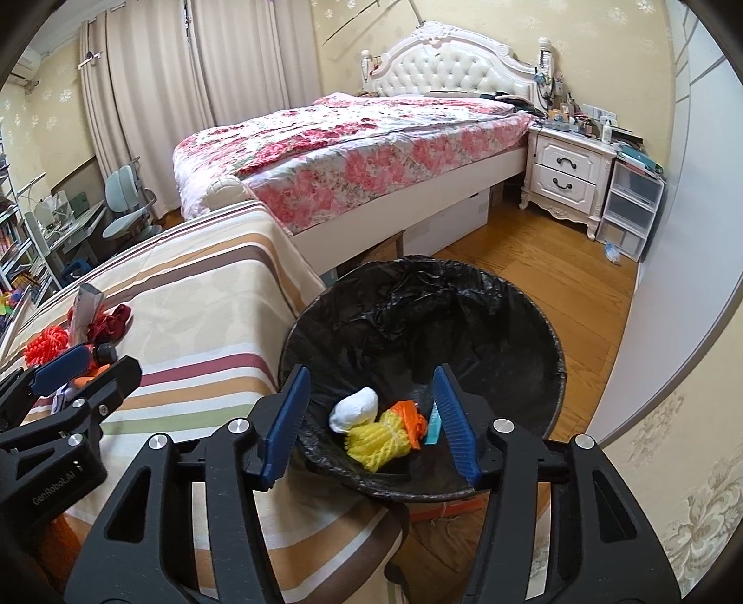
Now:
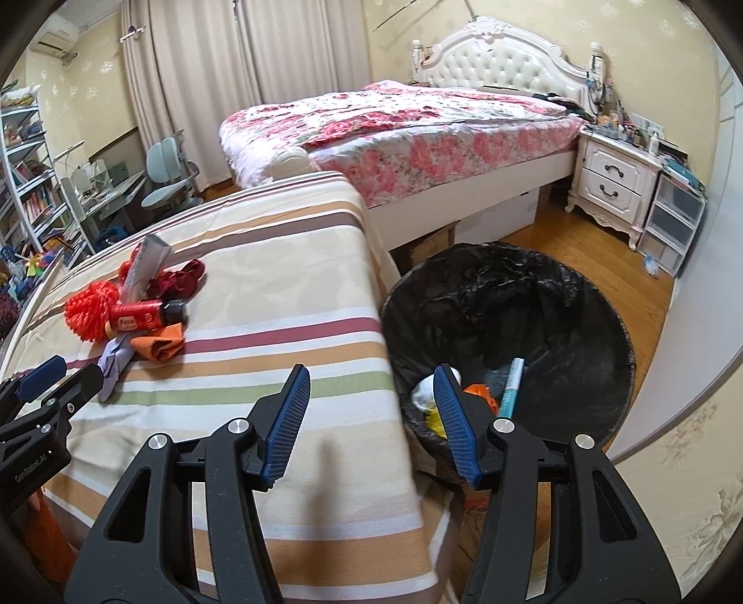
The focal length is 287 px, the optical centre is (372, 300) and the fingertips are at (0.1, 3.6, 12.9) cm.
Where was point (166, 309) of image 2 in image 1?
[98, 352]
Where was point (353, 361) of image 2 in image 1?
[228, 395]
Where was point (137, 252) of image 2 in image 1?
[76, 300]
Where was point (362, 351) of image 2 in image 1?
[236, 386]
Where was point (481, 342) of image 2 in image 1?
[407, 357]
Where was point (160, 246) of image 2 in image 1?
[93, 293]
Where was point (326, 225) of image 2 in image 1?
[233, 260]
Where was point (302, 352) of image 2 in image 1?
[193, 387]
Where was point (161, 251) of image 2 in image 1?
[94, 298]
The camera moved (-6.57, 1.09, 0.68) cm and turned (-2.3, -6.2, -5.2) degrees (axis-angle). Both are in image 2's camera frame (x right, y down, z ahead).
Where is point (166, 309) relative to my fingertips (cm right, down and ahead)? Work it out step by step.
Match in image 1: (98, 352)
Lens distortion: too large to triangulate
Depth ≈ 18.1 cm
Right of the camera ≈ -16.1 cm
Down from the camera ≈ 0.7 cm
Offset = (right, down, depth) - fingertips = (-16.1, 0.7, 18.1) - (0.1, 3.6, 12.9) = (-16.2, -2.9, 5.2) cm
Between the fingers? no
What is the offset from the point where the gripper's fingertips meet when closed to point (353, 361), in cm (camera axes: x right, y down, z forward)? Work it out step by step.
Match in image 1: (228, 395)
Lens distortion: too large to triangulate
Depth ≈ 16.1 cm
Right of the camera = (x - centre x) · depth / focal length = (353 - 372) · 16.1 / 287 = -1.1 cm
Down from the camera = (y - centre y) · depth / focal length = (361 - 300) · 16.1 / 287 = 3.4 cm
Offset = (right, down, depth) - fingertips = (-1.1, 3.4, 16.1) - (0.1, 3.6, 12.9) = (-1.2, -0.2, 3.2) cm
Between the fingers? no
